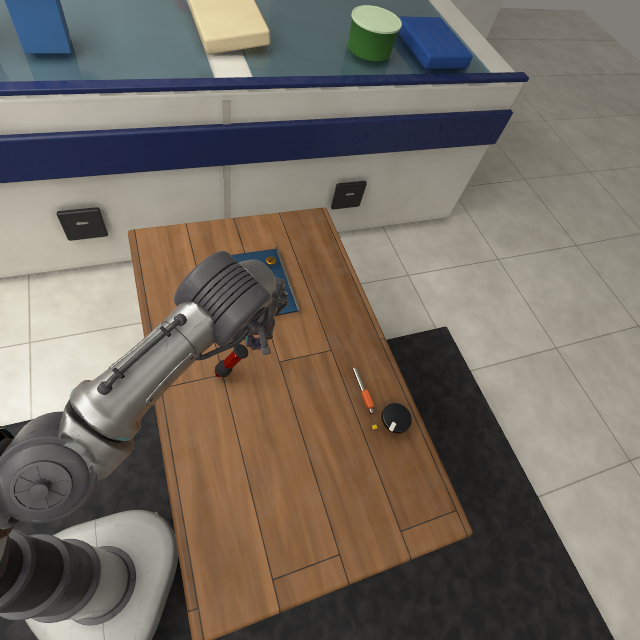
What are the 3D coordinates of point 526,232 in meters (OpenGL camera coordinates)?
(1.278, 0.541, -2.747)

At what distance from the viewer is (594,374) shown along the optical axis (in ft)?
7.393

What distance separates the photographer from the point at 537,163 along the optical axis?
10.387 feet

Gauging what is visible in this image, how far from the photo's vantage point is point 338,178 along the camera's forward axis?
211.0cm

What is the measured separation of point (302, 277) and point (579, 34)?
199.50 inches

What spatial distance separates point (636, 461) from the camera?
203.0cm

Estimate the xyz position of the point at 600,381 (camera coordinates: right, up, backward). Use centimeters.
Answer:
(141.3, -31.0, -223.6)

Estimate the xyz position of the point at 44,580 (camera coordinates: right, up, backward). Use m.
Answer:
(-0.452, -0.427, -0.729)

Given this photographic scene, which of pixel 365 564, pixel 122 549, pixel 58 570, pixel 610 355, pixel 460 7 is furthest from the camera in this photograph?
pixel 460 7

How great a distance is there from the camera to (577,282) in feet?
8.492

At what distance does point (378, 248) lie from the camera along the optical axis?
2.462m

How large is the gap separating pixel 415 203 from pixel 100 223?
5.207 feet

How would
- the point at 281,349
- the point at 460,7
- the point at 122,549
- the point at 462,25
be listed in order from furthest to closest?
the point at 460,7 > the point at 462,25 > the point at 122,549 > the point at 281,349

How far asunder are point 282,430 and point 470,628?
3.790 ft

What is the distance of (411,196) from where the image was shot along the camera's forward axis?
2.399 metres

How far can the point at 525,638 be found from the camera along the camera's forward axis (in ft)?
5.110

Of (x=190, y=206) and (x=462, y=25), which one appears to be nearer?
(x=190, y=206)

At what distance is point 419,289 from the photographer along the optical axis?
2.355 m

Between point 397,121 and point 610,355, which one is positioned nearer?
point 397,121

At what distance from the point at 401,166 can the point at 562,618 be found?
6.501ft

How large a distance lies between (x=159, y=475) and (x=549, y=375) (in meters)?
1.844

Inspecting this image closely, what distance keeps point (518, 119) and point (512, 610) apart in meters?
3.296

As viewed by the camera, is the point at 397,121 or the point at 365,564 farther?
the point at 397,121
